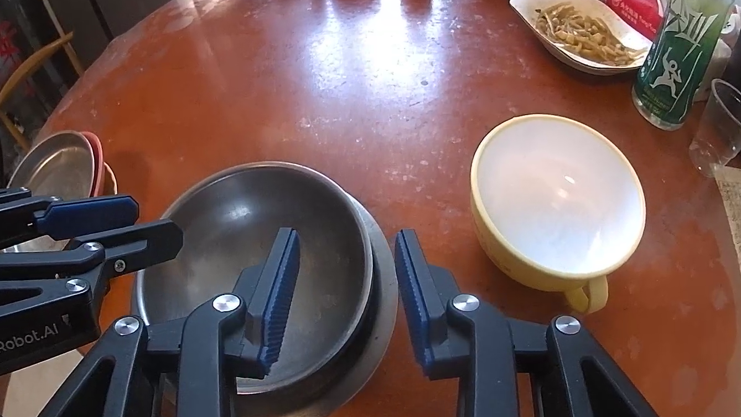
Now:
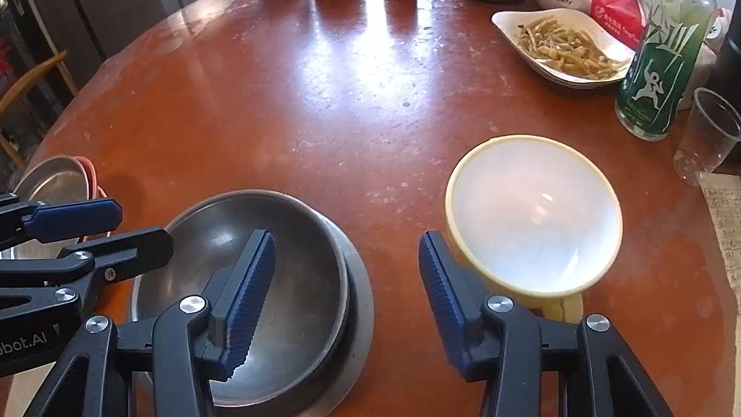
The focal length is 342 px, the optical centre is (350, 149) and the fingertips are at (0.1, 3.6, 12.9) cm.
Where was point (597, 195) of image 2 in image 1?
[619, 178]
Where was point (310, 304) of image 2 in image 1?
[327, 284]
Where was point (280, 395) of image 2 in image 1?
[296, 381]
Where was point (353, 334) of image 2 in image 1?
[376, 315]
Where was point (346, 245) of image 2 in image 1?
[369, 221]
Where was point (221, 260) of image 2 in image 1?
[236, 237]
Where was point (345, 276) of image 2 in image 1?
[369, 253]
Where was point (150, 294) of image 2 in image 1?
[157, 275]
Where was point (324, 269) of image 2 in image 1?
[345, 246]
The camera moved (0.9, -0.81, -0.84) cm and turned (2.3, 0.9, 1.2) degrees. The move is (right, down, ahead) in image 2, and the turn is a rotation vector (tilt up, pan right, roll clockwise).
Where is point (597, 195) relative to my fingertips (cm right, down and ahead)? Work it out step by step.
Same point in image 1: (619, 178)
Lens distortion: too large to triangulate
Depth by eye ≈ 17.5 cm
Right of the camera ≈ 15.7 cm
Down from the camera ≈ 2.9 cm
From the fingertips = (right, down, depth) − fingertips = (15.7, 2.9, 17.5) − (0.1, 3.6, 12.9) = (15.6, -0.7, 4.6) cm
Between the fingers? no
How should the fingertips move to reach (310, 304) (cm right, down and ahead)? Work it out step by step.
Same point in image 1: (327, 284)
Lens distortion: too large to triangulate
Depth by eye ≈ 15.6 cm
Right of the camera ≈ -2.0 cm
Down from the camera ≈ 7.7 cm
From the fingertips = (right, down, depth) − fingertips = (-2.0, 7.7, 15.6) − (0.1, 3.6, 12.9) = (-2.1, 4.1, 2.7) cm
Between the fingers? no
